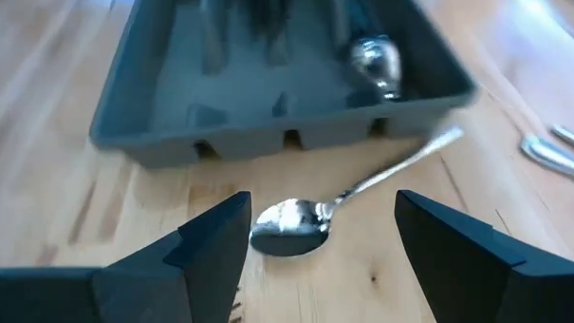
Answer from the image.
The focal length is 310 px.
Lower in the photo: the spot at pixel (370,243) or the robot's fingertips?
In the photo, the spot at pixel (370,243) appears lower than the robot's fingertips.
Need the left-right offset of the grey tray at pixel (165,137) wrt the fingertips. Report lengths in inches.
It's 3.5 in left.
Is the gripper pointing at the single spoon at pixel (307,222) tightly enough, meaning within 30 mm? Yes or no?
no
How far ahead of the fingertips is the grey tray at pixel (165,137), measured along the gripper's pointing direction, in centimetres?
Looks like 7.5 cm.
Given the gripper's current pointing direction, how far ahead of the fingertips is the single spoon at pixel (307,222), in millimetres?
Roughly 57 mm ahead of the tips.
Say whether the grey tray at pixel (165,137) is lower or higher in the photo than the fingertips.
In the photo, the grey tray at pixel (165,137) appears higher than the fingertips.
